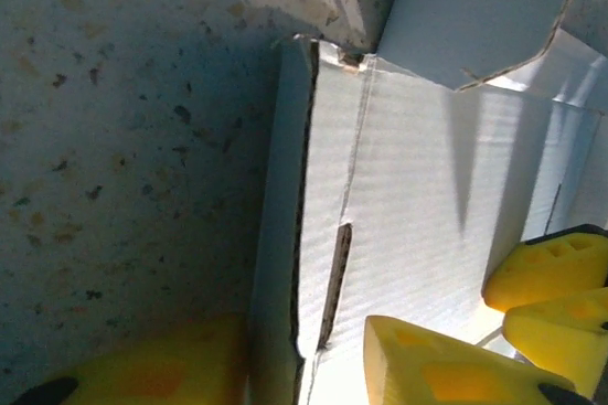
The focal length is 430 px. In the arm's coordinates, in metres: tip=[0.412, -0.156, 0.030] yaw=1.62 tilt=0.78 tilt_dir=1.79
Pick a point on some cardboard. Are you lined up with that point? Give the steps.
Cardboard: at (440, 148)
Where the gripper would land if lowered straight down: (254, 301)
Offset right in the picture ~ 0.076 m
Offset up in the picture ~ 0.024 m
Picture right, in the arm's axes = (cos(yaw), sin(yaw)) = (cos(1.62), sin(1.62)) = (-0.049, 0.999)
Picture up, in the arm's axes = (-sin(yaw), cos(yaw)) = (-0.999, -0.049)
Move = offset right * picture right + offset up * picture up = 0.076 * (-0.049, 0.999) + 0.024 * (-0.999, -0.049) = (-0.028, 0.075) m
New position = tip + move = (0.412, -0.156) + (-0.028, 0.075) = (0.384, -0.081) m
Distance to move = sqrt((-0.028)**2 + 0.075**2) = 0.080 m
Lined up (within 0.02 m)? 0.080 >= 0.02, so no
